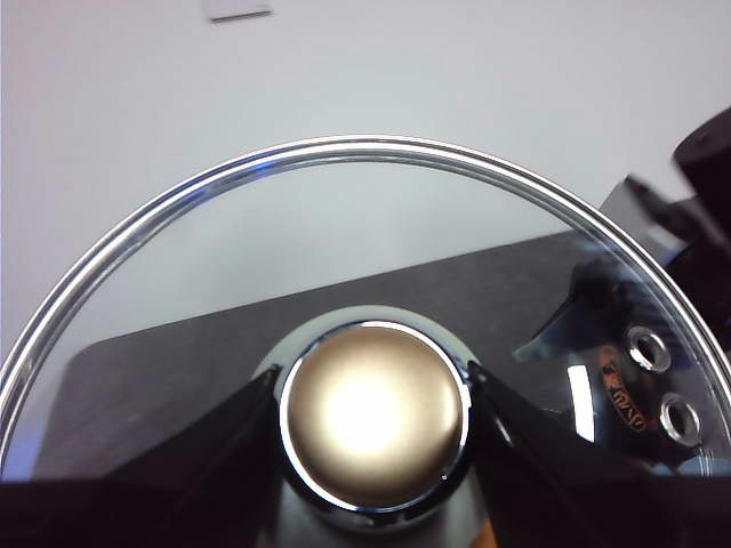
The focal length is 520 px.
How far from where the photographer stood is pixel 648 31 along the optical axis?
89.7 cm

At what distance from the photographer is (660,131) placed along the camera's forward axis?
1.02m

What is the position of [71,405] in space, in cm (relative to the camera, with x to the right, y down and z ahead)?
(-38.4, 16.7, 66.2)

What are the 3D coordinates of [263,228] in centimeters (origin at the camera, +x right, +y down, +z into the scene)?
(-18.0, -7.5, 84.3)

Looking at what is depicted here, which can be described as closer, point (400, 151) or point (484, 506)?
point (484, 506)

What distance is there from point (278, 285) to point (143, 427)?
31.6 cm

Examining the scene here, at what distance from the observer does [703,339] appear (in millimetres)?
183

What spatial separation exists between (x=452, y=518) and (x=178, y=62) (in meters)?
0.77

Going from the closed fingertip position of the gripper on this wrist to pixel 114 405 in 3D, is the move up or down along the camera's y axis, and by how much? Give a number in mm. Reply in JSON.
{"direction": "down", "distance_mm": 144}

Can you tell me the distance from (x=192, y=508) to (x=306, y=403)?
3.2 cm

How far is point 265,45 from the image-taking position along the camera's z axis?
2.446 ft

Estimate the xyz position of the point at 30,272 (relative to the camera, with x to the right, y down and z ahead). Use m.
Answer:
(-0.535, -0.004, 0.811)

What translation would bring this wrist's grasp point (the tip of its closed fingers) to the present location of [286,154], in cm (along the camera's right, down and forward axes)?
(-3.1, -7.0, 5.2)

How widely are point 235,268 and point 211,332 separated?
0.472 feet

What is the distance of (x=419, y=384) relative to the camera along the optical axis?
0.345ft

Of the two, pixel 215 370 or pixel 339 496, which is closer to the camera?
pixel 339 496

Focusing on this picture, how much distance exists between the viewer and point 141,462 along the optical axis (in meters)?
0.09

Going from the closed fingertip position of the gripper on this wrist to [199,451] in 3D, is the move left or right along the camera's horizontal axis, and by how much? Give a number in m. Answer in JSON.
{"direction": "left", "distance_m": 0.029}

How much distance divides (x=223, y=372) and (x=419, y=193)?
1.444ft

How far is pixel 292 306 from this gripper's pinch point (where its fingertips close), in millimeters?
680

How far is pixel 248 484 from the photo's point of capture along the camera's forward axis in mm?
98

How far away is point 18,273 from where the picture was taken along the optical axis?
0.81 meters

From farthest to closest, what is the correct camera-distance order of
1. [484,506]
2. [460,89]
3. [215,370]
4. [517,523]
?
[460,89] → [215,370] → [484,506] → [517,523]

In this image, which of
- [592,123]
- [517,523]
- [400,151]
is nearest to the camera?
[517,523]

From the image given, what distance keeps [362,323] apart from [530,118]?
2.960ft

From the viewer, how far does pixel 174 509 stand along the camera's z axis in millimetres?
70
